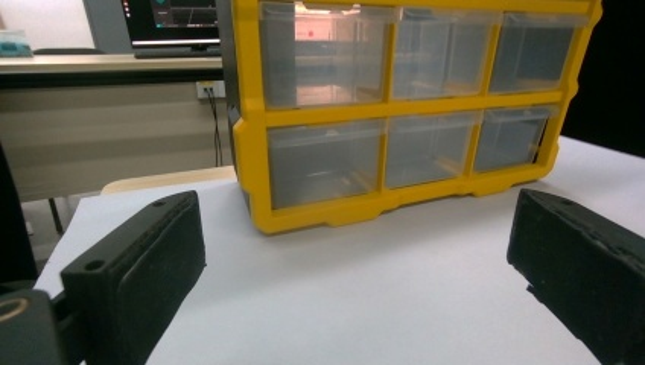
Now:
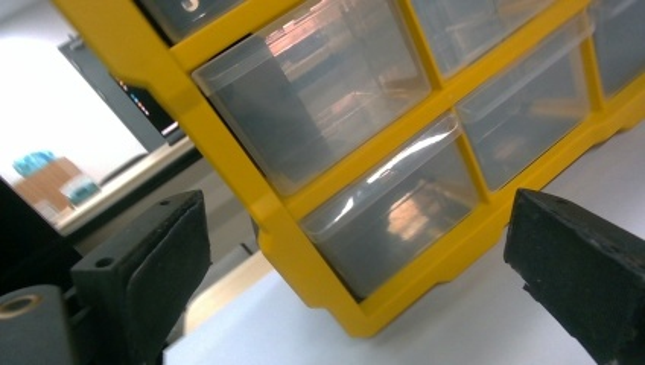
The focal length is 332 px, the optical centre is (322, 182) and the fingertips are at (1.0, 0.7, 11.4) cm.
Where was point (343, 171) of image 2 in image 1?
[307, 114]
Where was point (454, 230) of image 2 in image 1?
[349, 198]
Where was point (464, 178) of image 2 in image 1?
[373, 173]
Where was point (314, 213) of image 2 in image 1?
[277, 129]
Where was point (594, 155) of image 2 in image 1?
[452, 201]
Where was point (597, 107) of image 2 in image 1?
[466, 173]
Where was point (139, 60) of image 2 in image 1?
out of view
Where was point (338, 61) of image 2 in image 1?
[333, 71]
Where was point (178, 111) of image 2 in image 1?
[240, 17]
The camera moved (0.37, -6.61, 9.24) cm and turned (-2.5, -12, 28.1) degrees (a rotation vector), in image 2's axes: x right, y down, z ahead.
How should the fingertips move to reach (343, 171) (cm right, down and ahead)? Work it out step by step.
Match in image 1: (307, 114)
Lens distortion: small
Without the rotation = (307, 114) rotated by (2.5, 12, -28.1) degrees = (340, 98)
Disparity in y = 98 − 171 = -73 px
Pixels from centre = 98 − 182 = -84 px
Depth = (focal length × move down − pixels from centre × move ahead) ÷ disparity = (332 × (-6.61) − (-84) × 9.24) ÷ (-73) = (-2194.52 − (-776.16)) ÷ (-73) = -1418.36 ÷ (-73) = 19.4 cm
Right of the camera = (x − centre x) × depth ÷ focal length = (343 − 322) × 19.4 ÷ 332 = 1.2 cm
Down from the camera = (y − centre y) × depth ÷ focal length = (171 − 182) × 19.4 ÷ 332 = -0.6 cm
From the fingertips = (right, down, depth) − fingertips = (1.2, -0.6, 19.4) − (1.0, 0.7, 11.4) = (0.2, -1.3, 8.0) cm
Between the fingers? no
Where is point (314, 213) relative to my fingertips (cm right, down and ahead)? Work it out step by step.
Match in image 1: (277, 129)
Lens distortion: small
Without the rotation = (277, 129) rotated by (2.5, 12, -28.1) degrees = (321, 126)
Disparity in y = 126 − 213 = -87 px
Pixels from centre = 126 − 182 = -56 px
Depth = (focal length × move down − pixels from centre × move ahead) ÷ disparity = (332 × (-6.61) − (-56) × 9.24) ÷ (-87) = (-2194.52 − (-517.44)) ÷ (-87) = -1677.08 ÷ (-87) = 19.3 cm
Right of the camera = (x − centre x) × depth ÷ focal length = (314 − 322) × 19.3 ÷ 332 = -0.5 cm
Down from the camera = (y − centre y) × depth ÷ focal length = (213 − 182) × 19.3 ÷ 332 = 1.8 cm
From the fingertips = (right, down, depth) − fingertips = (-0.5, 1.8, 19.3) − (1.0, 0.7, 11.4) = (-1.5, 1.1, 7.9) cm
Between the fingers? no
